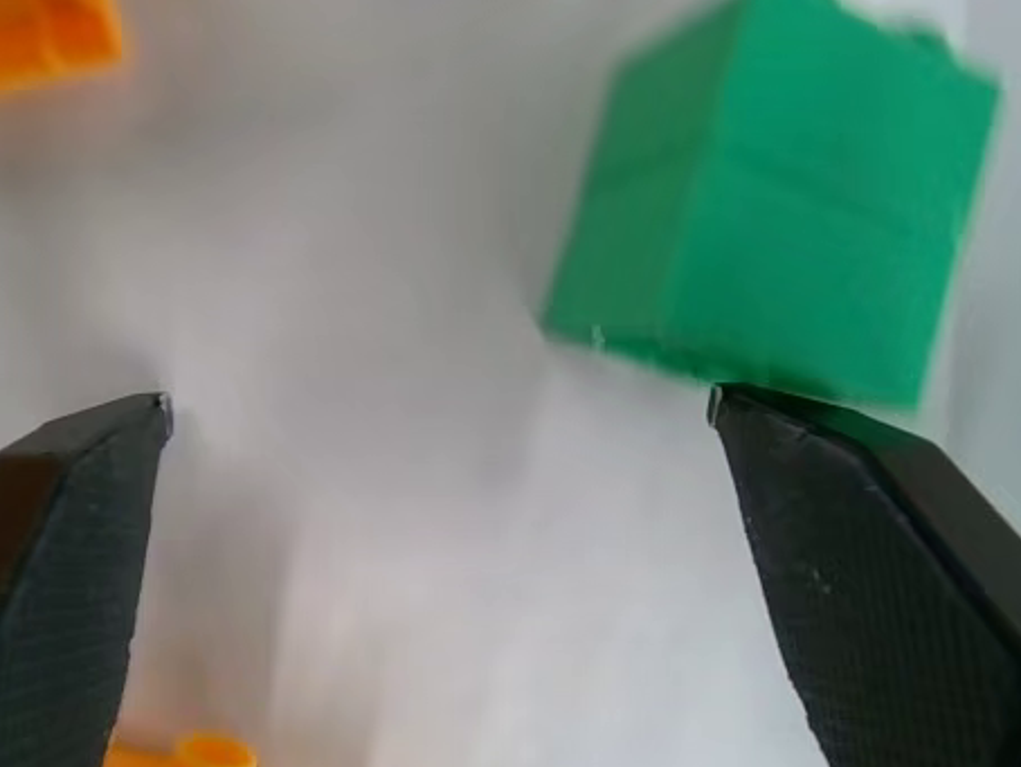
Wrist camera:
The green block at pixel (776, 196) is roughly 4 cm across.
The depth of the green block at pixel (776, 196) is 9 cm.
